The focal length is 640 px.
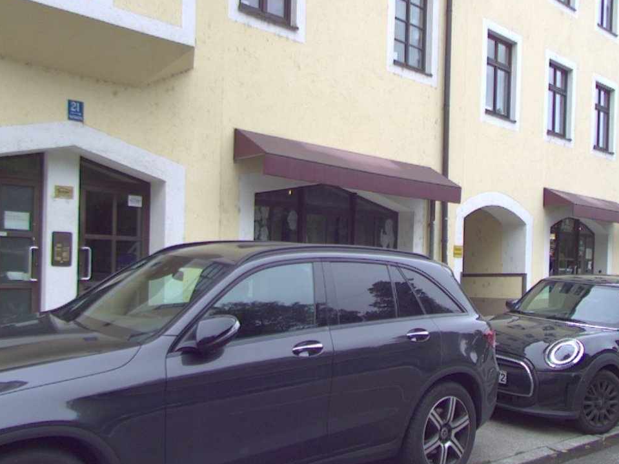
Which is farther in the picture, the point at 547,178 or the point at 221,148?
the point at 547,178

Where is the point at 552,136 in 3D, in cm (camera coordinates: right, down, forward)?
(620, -233, 1653)

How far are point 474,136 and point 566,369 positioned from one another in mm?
9121

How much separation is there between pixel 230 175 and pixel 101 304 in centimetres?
561

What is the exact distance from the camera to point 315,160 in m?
9.99

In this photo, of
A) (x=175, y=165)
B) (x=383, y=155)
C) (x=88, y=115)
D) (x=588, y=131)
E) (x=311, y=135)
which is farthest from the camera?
(x=588, y=131)

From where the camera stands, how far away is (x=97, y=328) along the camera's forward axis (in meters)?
3.50

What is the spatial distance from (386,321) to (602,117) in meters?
17.2

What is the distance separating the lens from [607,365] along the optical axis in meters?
6.10

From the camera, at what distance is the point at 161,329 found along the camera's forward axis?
3339 mm

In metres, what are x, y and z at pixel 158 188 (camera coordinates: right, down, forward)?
(-2.16, -0.59, 9.23)

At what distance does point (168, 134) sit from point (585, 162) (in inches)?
506

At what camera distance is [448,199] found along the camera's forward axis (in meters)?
12.9

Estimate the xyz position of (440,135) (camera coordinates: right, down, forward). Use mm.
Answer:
(2716, -1925, 13429)

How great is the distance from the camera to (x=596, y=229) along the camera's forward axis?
1902 centimetres

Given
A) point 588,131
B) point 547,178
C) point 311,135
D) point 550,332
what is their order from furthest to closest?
point 588,131
point 547,178
point 311,135
point 550,332

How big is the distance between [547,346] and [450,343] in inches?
78.1

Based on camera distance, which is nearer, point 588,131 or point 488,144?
point 488,144

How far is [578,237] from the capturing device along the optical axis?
18.3 meters

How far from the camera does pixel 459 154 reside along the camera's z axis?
13.8 m

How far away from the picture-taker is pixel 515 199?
603 inches

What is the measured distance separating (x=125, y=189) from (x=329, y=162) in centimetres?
314
